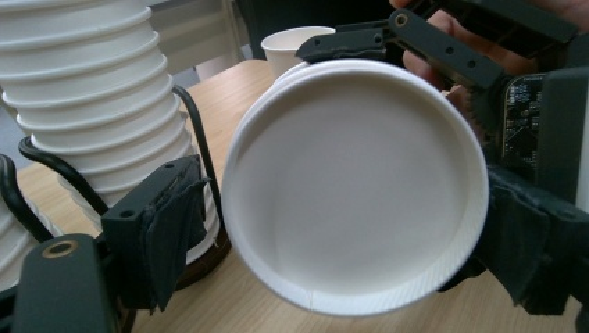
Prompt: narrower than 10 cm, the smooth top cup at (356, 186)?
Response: yes

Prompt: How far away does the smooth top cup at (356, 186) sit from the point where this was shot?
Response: 0.084 m

